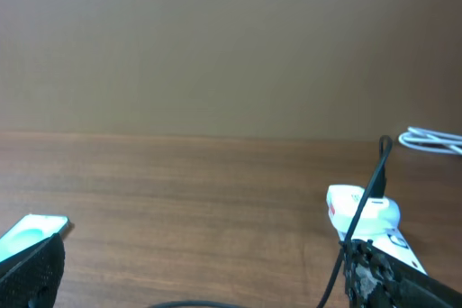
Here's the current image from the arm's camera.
Looking at the image, does the phone at (x=37, y=227) sit to the right of the end effector? Answer: No
How far is the phone at (x=37, y=227) beyond where the jaws currently end, along the gripper axis? No need to be exact. Answer: 22 centimeters
